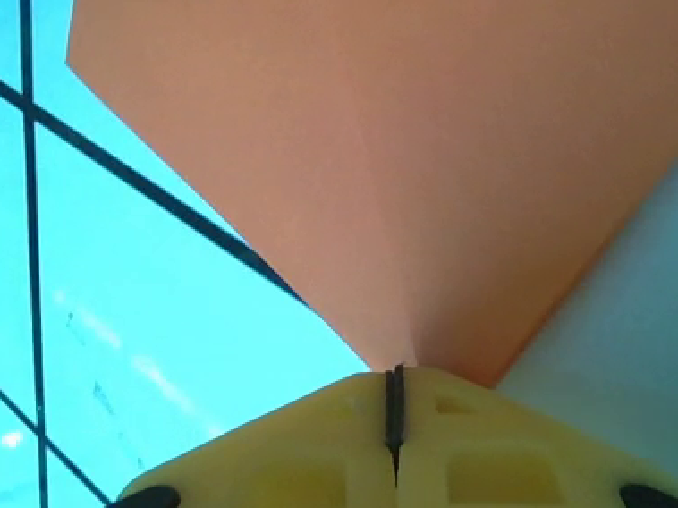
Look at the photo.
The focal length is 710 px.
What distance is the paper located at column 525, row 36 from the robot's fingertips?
~0.051 m
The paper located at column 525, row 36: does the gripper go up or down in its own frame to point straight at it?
up
